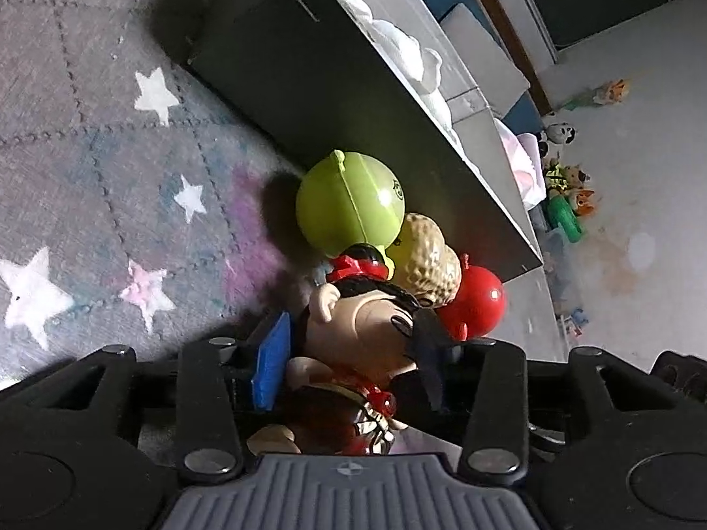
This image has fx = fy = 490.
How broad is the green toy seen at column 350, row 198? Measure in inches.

~2 inches.

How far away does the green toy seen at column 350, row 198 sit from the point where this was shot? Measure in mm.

~194 millimetres.

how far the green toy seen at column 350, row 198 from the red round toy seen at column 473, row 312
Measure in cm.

~15 centimetres.

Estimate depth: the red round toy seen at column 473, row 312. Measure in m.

~0.30 metres.

